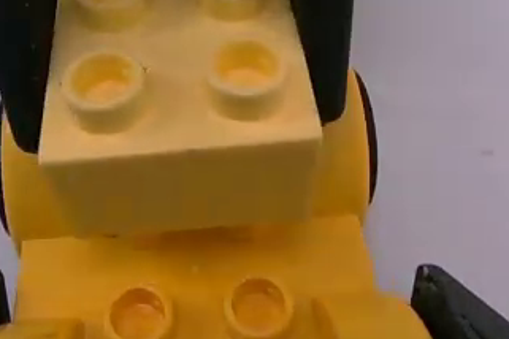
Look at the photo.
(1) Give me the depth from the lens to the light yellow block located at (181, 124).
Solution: It's 76 mm away.
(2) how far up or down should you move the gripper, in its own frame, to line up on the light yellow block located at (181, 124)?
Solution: Roughly 34 mm up.
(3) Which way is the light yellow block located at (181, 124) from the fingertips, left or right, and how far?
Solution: For the light yellow block located at (181, 124): 4 mm to the left.
